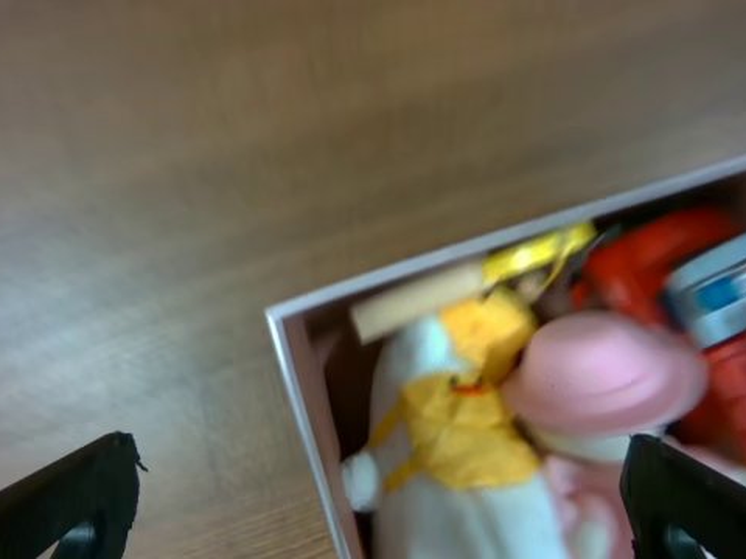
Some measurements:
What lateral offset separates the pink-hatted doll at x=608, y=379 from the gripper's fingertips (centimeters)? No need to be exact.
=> 7 centimeters right
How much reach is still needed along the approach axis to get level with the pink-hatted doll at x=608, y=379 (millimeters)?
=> 57 millimeters
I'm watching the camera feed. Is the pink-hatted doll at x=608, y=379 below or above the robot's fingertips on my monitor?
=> above
